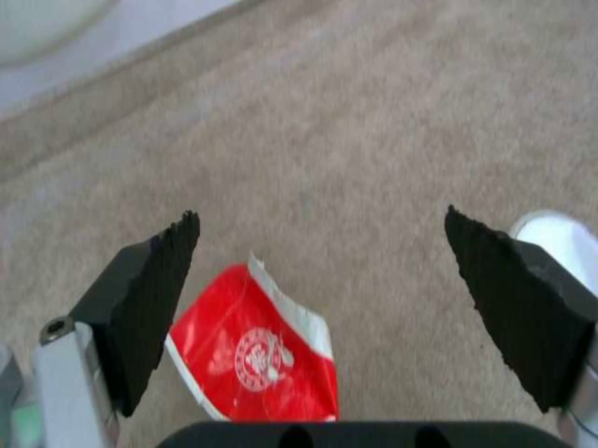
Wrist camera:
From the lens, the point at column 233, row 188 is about 40.4 centimeters away.
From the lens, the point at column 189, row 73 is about 56.9 centimeters away.
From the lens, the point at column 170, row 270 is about 10.2 centimeters away.
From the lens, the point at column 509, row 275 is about 9.1 centimeters away.
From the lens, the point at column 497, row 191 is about 37.6 centimeters away.
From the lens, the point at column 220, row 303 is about 27.5 centimeters away.
